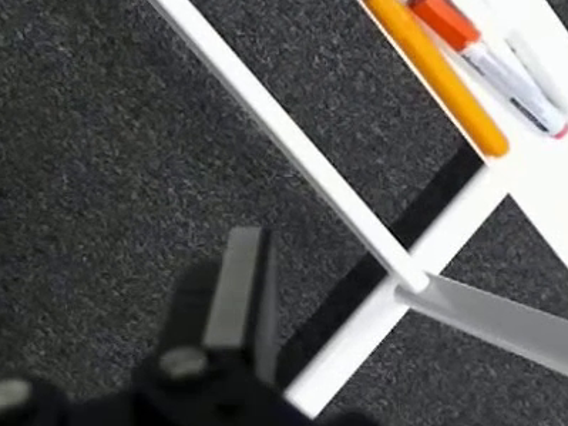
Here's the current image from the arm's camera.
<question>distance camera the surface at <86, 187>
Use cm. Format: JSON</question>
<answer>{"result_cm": 131.2}</answer>
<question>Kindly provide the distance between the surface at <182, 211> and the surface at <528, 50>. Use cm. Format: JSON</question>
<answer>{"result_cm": 82.5}</answer>
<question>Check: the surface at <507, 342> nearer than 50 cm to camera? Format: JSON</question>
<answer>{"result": false}</answer>
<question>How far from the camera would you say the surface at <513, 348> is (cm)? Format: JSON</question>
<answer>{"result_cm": 113.6}</answer>
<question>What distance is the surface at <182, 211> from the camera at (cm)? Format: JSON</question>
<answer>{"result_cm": 136.9}</answer>
